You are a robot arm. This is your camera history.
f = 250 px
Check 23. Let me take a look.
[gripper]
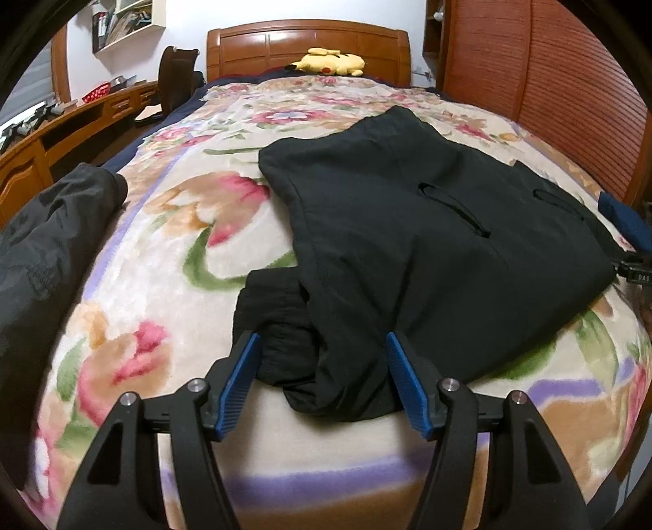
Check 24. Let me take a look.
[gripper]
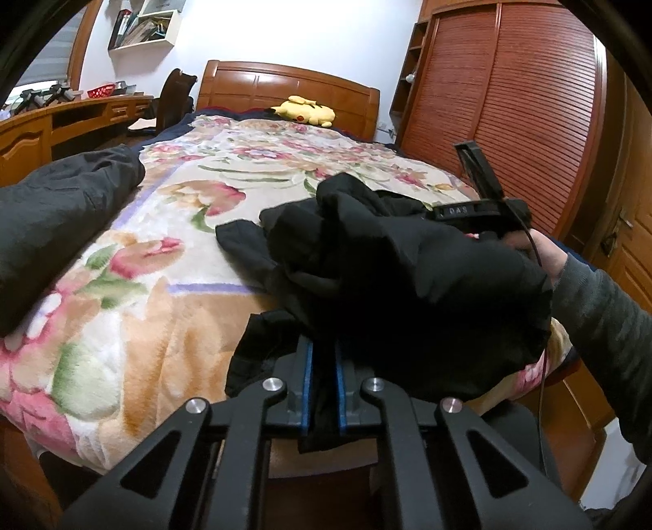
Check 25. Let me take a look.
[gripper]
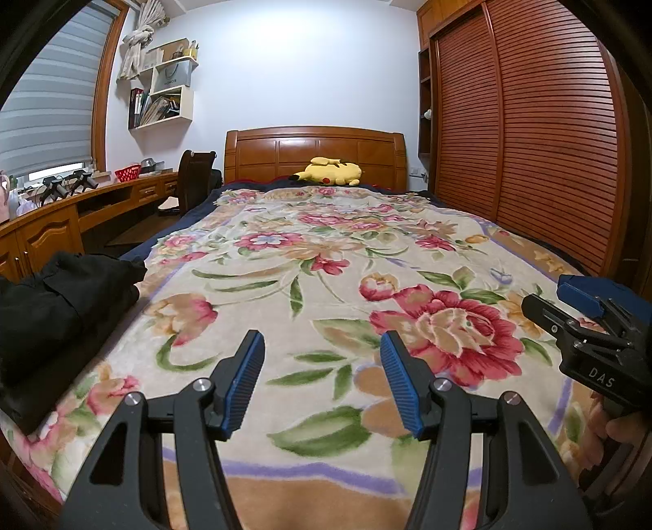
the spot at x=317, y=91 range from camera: 1676 mm
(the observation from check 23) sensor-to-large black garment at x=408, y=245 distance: 138 mm
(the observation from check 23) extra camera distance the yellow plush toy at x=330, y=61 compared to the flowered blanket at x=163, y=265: 964 mm
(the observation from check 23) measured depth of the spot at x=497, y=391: 109 mm
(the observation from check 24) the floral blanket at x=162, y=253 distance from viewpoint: 211 mm
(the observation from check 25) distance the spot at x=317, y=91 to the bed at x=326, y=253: 1754 mm
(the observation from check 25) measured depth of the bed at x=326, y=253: 666 mm
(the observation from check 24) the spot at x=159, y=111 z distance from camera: 861 mm
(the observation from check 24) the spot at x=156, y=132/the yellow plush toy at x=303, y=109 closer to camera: the spot at x=156, y=132
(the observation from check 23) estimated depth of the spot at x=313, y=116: 527 mm
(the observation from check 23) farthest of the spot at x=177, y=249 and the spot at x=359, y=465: the spot at x=177, y=249
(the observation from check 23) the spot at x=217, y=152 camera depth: 356 mm
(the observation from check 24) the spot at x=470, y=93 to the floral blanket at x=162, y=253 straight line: 1649 mm
